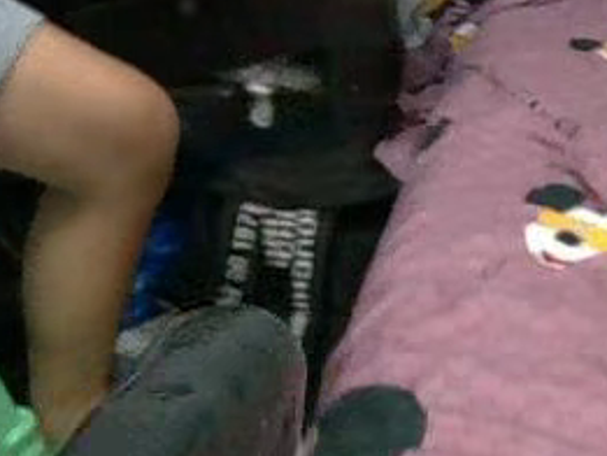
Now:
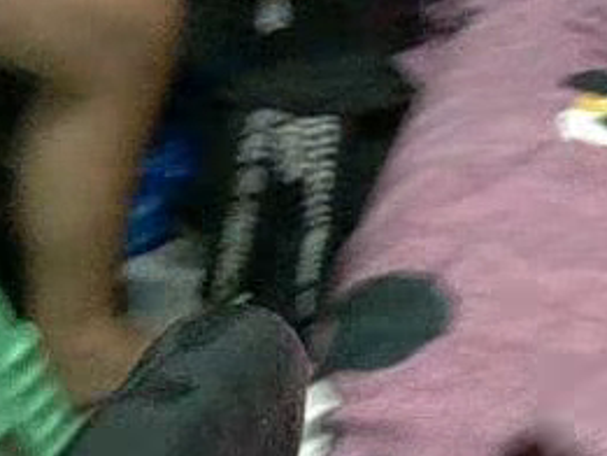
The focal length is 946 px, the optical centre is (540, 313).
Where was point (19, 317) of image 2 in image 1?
[21, 403]
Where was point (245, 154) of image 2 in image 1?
[232, 244]
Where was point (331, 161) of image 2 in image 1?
[310, 252]
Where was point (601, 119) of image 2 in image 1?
[558, 235]
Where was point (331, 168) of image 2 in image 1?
[310, 259]
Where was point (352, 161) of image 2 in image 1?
[331, 252]
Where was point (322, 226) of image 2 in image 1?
[301, 312]
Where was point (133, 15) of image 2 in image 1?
[135, 131]
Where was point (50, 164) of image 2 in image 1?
[55, 262]
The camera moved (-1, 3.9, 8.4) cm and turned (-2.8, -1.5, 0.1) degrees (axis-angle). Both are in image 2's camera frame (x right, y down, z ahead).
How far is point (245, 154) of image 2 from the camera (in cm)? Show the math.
Same point in image 1: (232, 244)
Lens distortion: small
Corrected for the turn = (232, 244) rotated by (2.8, 1.5, -0.1) degrees = (258, 199)
Disparity in y = 199 - 154 = 45 px
Pixels from centre = 199 - 313 = -114 px
Depth = (focal length × move down - pixels from centre × move ahead) / disparity = (946 × 3.9 - (-114) × 8.4) / 45 = (3689.4 - (-957.6)) / 45 = 4647 / 45 = 103.3 cm
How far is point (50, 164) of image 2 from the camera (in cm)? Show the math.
Same point in image 1: (55, 262)
Lens distortion: small
Corrected for the turn = (55, 262) rotated by (2.8, 1.5, -0.1) degrees = (84, 217)
Disparity in y = 217 - 164 = 53 px
Pixels from centre = 217 - 313 = -96 px
Depth = (focal length × move down - pixels from centre × move ahead) / disparity = (946 × 3.9 - (-96) × 8.4) / 53 = (3689.4 - (-806.4)) / 53 = 4495.8 / 53 = 84.8 cm
